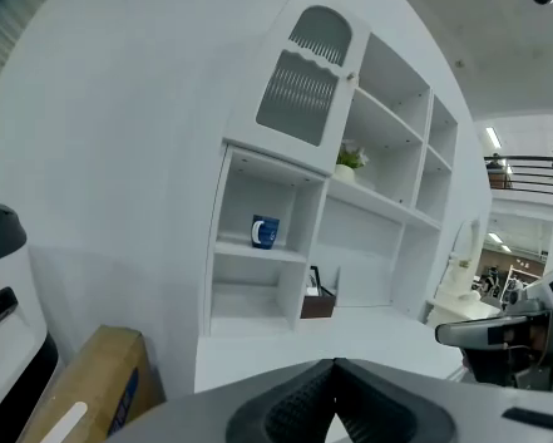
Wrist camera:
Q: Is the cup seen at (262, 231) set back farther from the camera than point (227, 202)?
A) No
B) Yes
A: A
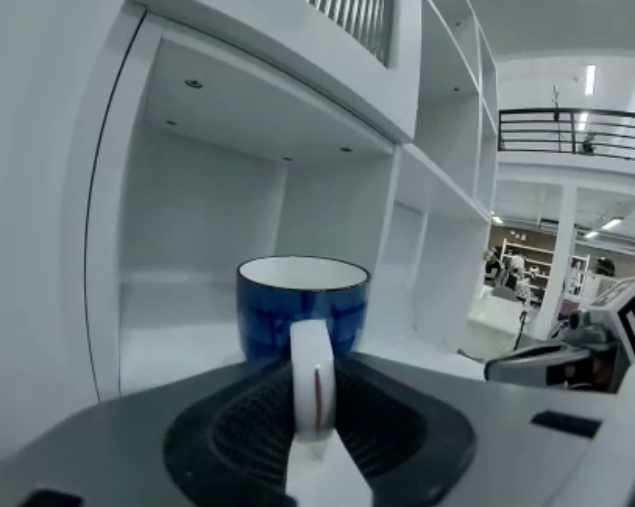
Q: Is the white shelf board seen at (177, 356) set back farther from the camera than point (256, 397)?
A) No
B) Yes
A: B
